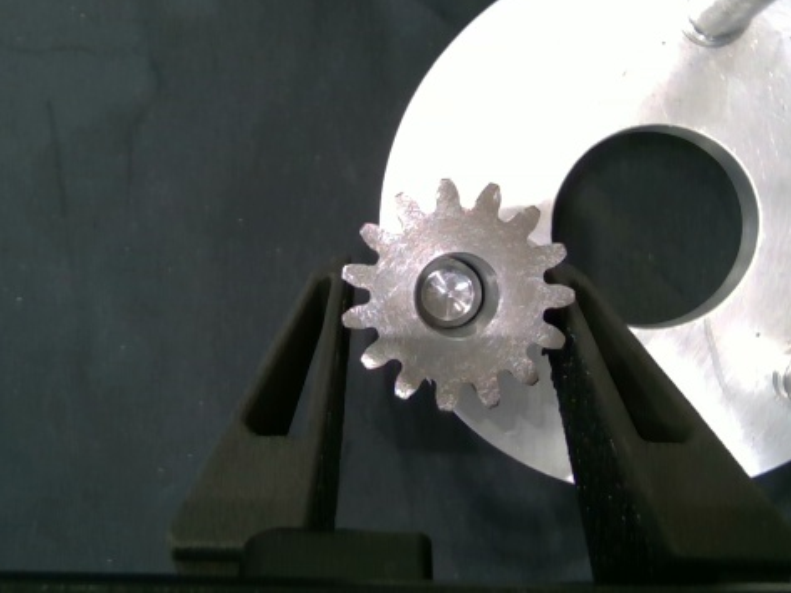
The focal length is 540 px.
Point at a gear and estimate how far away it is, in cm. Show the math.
Pixel: (460, 293)
Endpoints: (349, 266), (542, 315)
Size in the image = √((542 − 349)² + (315 − 266)²) = 199 px
True size ≈ 3.7 cm
Distance = focal length × true size / size in the image = 540 × 3.7 / 199 = 10.0 cm
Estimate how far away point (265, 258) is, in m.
0.150
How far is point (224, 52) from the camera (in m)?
0.147
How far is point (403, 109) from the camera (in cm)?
14.5
